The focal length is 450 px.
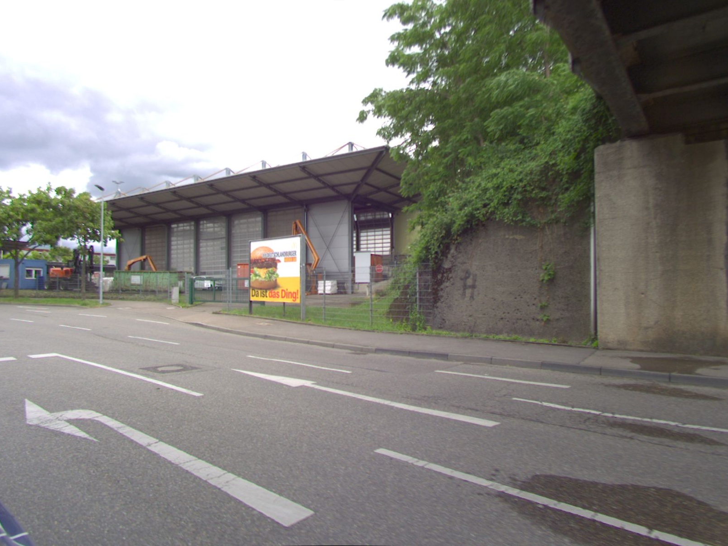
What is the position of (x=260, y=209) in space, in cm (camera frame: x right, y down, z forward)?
(-1002, -587, 4310)

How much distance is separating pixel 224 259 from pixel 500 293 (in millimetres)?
39260

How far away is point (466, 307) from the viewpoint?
1278 centimetres

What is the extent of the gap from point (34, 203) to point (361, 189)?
25484 millimetres

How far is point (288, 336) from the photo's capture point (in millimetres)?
13461

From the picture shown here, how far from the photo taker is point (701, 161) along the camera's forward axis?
917 cm

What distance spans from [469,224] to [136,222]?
48755 millimetres

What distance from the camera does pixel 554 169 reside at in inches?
457

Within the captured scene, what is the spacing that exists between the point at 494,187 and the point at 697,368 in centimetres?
630

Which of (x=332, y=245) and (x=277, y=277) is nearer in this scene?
(x=277, y=277)

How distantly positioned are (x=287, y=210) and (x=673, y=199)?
118ft

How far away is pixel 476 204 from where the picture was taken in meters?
12.5

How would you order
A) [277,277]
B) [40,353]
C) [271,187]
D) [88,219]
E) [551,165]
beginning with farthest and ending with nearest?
[271,187], [88,219], [277,277], [551,165], [40,353]

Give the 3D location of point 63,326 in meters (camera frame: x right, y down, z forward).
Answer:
(-10.28, 1.78, 15.06)

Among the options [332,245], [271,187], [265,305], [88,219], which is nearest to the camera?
[265,305]

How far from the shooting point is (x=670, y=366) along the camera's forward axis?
370 inches

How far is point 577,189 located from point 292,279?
10871 millimetres

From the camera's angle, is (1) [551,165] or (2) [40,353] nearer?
(2) [40,353]

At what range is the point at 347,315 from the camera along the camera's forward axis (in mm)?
17724

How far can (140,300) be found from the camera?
108 feet

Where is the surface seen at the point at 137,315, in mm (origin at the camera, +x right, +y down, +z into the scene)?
(-10836, 1947, 21194)

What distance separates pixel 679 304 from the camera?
937 cm

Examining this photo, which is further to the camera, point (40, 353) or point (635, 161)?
point (635, 161)
